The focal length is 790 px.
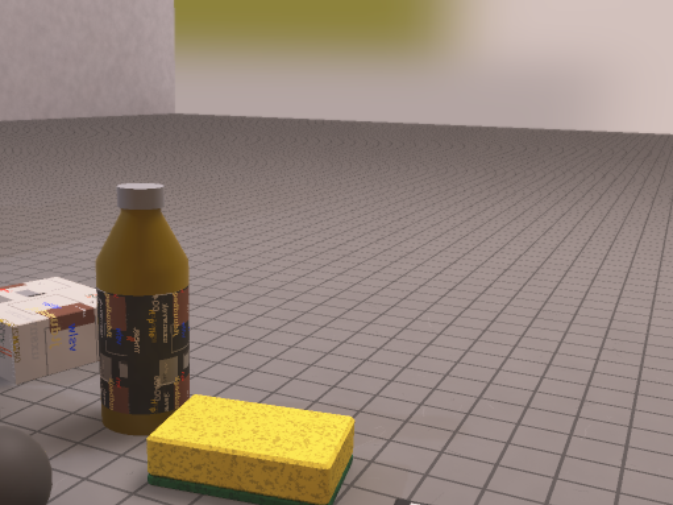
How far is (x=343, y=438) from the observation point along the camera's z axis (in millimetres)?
447

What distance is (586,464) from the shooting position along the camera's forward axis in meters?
0.50

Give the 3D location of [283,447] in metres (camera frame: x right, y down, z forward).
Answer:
(-0.029, 0.108, 0.429)

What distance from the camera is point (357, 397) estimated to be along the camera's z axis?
0.58 metres

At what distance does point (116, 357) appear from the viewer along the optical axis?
1.616ft

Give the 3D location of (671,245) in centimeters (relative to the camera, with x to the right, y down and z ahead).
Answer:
(50.1, -0.8, 123.5)

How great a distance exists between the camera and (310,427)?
457 millimetres

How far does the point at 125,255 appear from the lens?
1.580 ft

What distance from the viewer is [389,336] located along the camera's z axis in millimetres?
734

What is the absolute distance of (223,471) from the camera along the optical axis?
425 millimetres

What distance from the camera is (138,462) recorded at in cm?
46.6

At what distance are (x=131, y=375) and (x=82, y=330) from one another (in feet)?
0.47

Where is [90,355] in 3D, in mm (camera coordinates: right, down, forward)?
(-201, 84, 625)
